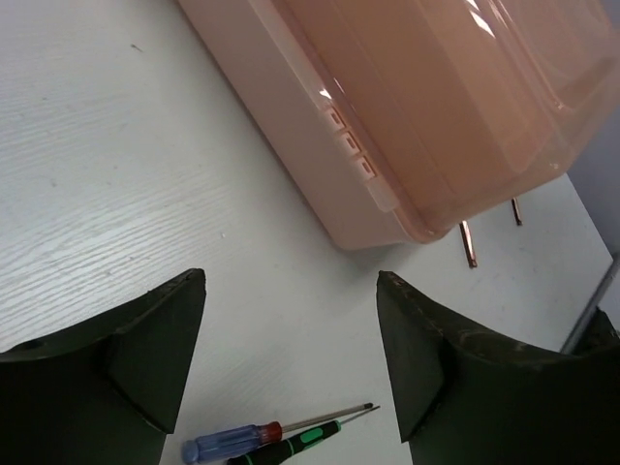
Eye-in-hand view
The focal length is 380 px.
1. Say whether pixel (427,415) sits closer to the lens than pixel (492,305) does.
yes
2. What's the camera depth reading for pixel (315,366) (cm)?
33.0
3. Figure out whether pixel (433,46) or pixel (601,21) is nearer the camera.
pixel (433,46)
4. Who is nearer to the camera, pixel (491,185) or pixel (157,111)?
pixel (491,185)
